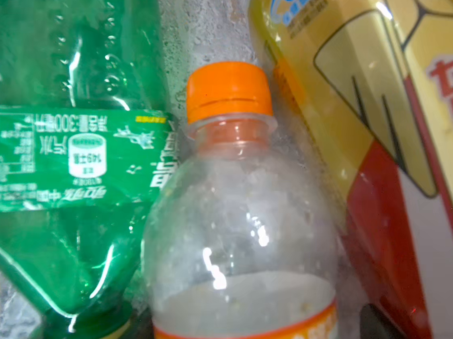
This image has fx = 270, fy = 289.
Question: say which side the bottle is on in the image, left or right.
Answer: Left.

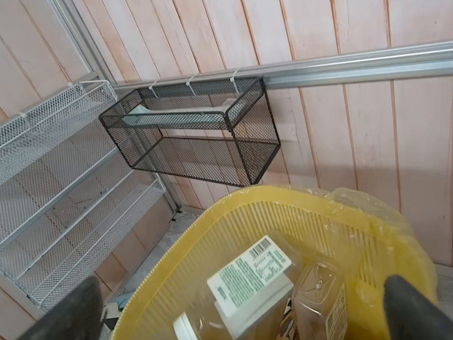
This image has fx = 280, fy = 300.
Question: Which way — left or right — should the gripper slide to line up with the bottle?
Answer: Right.

